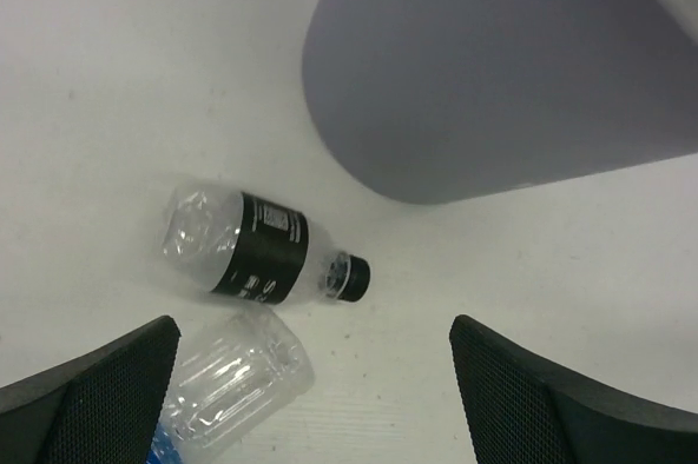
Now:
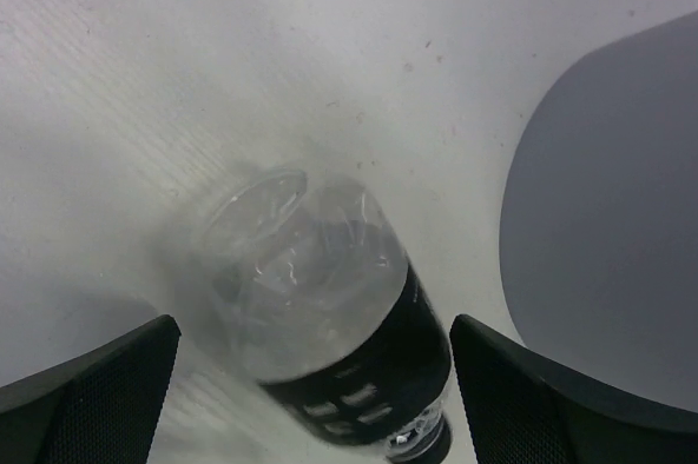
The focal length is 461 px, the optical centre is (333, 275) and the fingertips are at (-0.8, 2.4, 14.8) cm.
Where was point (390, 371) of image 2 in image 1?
[259, 263]
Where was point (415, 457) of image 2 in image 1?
[343, 289]
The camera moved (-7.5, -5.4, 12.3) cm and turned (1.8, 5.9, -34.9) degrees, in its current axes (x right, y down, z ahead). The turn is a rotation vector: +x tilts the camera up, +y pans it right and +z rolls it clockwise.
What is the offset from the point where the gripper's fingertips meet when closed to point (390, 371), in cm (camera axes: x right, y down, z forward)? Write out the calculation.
Match in image 1: (259, 263)
Lens distortion: small
Corrected for the turn = (259, 263) rotated by (-1.8, -5.9, 34.9) degrees = (229, 221)
Shift in x = 229 - 390 = -161 px
Pixels from centre = 229 - 333 = -104 px
Depth = (focal length * move right - pixels from centre * move ahead) / shift = (461 * (-7.5) - (-104) * 12.3) / (-161) = (-3457.5 - (-1279.2)) / (-161) = -2178.3 / (-161) = 13.5 cm
Right of the camera = (x - centre x) * depth / focal length = (390 - 333) * 13.5 / 461 = 1.7 cm
Down from the camera = (y - centre y) * depth / focal length = (371 - 275) * 13.5 / 461 = 2.8 cm
From the fingertips = (right, down, depth) - fingertips = (1.7, 2.8, 13.5) - (-0.8, 2.4, 14.8) = (2.5, 0.4, -1.3) cm
Would closing now pinch that exact spot? maybe
